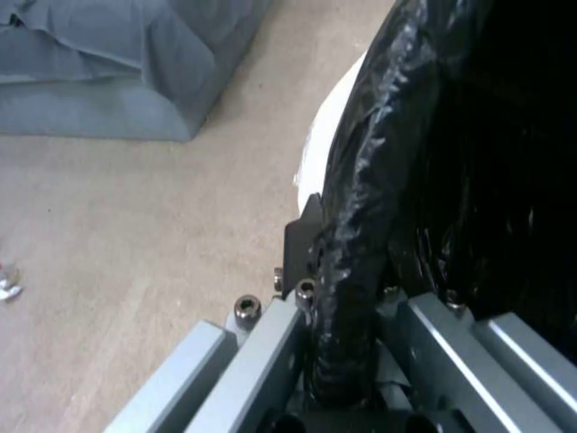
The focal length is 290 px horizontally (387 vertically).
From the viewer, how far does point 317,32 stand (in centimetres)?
100.3

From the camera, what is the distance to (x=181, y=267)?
25.20 inches

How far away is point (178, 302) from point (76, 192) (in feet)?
1.702

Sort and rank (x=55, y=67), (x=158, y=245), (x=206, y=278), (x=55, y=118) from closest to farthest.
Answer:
(x=206, y=278), (x=158, y=245), (x=55, y=67), (x=55, y=118)

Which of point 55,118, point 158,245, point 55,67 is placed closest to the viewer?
point 158,245

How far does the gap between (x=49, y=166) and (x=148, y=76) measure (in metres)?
0.568

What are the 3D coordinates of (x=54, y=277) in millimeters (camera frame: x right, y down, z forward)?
(-573, 107, 711)

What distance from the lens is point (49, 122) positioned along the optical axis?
3.328 ft

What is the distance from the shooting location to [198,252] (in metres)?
0.650

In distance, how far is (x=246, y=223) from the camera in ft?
2.165

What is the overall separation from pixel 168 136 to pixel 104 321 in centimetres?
42.6

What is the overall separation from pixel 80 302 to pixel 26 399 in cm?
15.9

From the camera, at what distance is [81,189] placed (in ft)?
2.832

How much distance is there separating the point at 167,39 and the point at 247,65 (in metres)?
0.371

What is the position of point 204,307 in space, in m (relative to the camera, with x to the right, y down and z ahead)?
(-0.166, 0.129, 0.578)

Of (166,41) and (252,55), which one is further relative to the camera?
(252,55)

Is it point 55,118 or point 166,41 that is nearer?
point 166,41

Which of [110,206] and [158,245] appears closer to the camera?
[158,245]

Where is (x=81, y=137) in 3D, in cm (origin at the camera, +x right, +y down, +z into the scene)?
(-71.9, -21.4, 101.0)

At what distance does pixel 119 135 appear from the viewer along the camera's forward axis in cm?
93.4

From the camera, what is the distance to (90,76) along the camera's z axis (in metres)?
0.745

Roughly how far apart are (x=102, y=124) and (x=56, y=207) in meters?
0.231

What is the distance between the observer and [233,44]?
3.142 feet
